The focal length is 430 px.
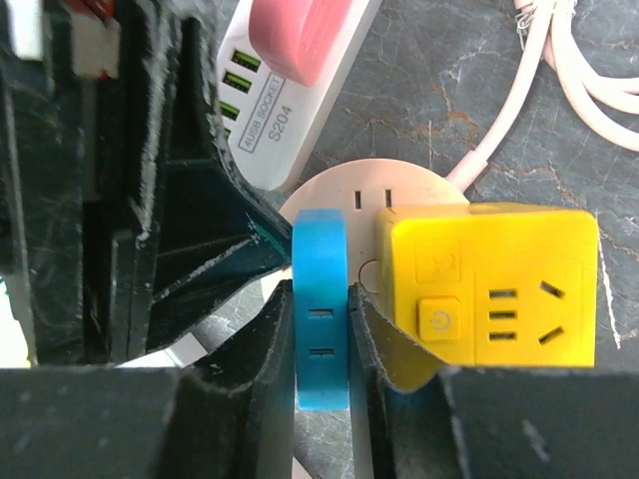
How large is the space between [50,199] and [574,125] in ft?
0.69

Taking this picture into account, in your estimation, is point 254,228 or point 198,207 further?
point 254,228

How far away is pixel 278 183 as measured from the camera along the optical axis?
184mm

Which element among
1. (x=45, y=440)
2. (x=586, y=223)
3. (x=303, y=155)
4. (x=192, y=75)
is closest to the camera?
(x=45, y=440)

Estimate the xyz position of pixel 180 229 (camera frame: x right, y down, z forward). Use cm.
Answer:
(-4.0, -0.3, 12.4)

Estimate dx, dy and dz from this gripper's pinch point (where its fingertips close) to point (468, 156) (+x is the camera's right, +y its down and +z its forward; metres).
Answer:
(0.069, -0.056, 0.052)

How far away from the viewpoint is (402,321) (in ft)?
0.41

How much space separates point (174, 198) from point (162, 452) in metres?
0.09

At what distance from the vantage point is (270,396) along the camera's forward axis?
61 millimetres

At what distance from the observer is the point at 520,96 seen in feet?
0.64

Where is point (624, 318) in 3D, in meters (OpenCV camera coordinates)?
(0.148, 0.039, 0.205)

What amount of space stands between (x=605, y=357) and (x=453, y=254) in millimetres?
144

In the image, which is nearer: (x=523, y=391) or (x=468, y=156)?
(x=523, y=391)

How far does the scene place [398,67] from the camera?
0.20m

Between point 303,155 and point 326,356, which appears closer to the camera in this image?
point 326,356

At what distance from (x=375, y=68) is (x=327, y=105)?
0.03 metres

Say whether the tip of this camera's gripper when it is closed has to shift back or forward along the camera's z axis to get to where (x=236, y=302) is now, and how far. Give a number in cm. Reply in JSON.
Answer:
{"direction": "forward", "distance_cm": 7.6}

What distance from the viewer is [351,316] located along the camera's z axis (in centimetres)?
11.4

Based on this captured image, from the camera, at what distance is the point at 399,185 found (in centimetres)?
17.9

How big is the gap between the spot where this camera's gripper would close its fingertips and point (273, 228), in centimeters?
2.8

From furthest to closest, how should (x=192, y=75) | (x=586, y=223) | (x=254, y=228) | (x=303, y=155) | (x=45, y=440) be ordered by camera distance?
(x=303, y=155) > (x=254, y=228) > (x=586, y=223) > (x=192, y=75) > (x=45, y=440)

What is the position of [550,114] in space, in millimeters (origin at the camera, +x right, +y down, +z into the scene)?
(107, -58, 197)

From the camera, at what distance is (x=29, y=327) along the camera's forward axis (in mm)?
96

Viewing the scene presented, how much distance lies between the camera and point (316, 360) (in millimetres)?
128

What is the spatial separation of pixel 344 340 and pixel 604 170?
15.7cm

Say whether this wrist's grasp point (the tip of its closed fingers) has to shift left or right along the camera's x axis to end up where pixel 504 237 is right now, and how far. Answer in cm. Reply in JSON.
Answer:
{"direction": "right", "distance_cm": 5.1}

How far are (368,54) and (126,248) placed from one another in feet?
0.50
